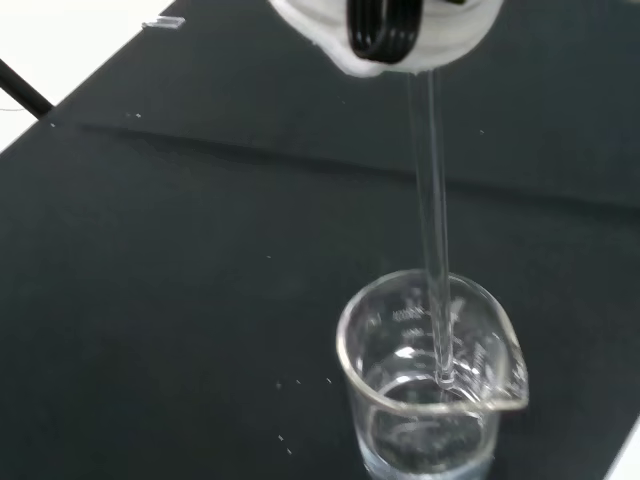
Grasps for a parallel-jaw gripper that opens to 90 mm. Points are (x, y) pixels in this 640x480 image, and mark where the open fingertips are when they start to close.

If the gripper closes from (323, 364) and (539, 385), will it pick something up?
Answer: Yes

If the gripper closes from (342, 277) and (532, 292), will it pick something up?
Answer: No

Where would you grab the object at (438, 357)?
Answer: [[321, 366], [537, 373]]

